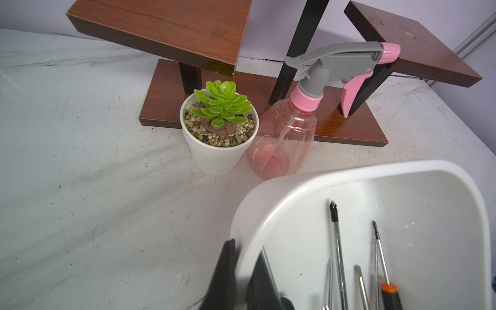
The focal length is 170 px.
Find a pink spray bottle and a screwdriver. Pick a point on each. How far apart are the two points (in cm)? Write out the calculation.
Pink spray bottle: at (278, 151), depth ≈ 23.2 cm
Screwdriver: at (391, 300), depth ≈ 16.5 cm
Offset across the image ≈ 16.5 cm
Depth offset = 23.2 - 16.5 = 6.7 cm
Distance = sqrt(offset across the image^2 + depth offset^2) = sqrt(16.5^2 + 6.7^2) = 17.8 cm
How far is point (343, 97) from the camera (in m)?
0.188
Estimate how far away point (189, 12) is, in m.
0.179
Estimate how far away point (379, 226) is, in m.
0.179
